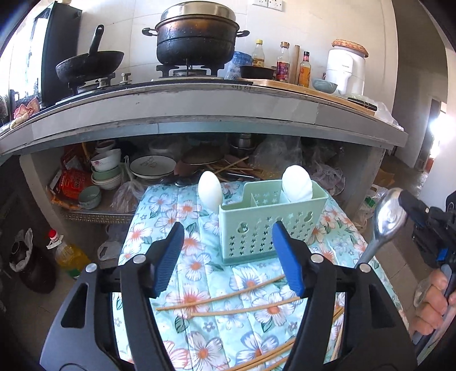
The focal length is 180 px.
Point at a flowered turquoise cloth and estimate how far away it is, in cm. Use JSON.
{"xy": [196, 265], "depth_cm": 29.3}
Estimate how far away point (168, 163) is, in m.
0.72
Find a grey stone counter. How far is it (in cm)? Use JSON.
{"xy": [199, 106], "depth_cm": 32.4}
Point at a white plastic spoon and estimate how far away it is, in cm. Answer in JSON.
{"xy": [296, 184], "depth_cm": 26.6}
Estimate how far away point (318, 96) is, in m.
0.37
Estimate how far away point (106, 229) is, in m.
0.85
